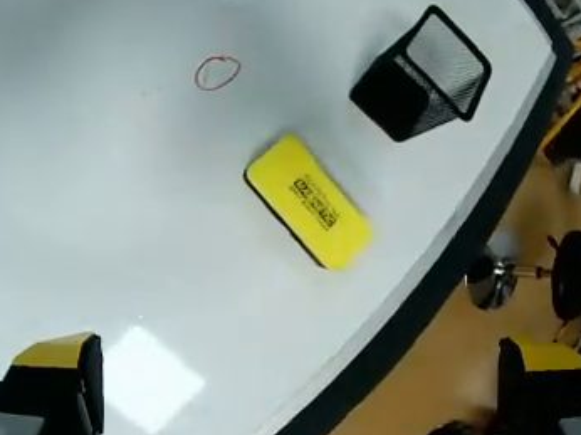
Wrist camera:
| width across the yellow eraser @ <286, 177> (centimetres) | 5 |
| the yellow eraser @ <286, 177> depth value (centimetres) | 27 |
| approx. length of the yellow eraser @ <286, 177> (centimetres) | 11 |
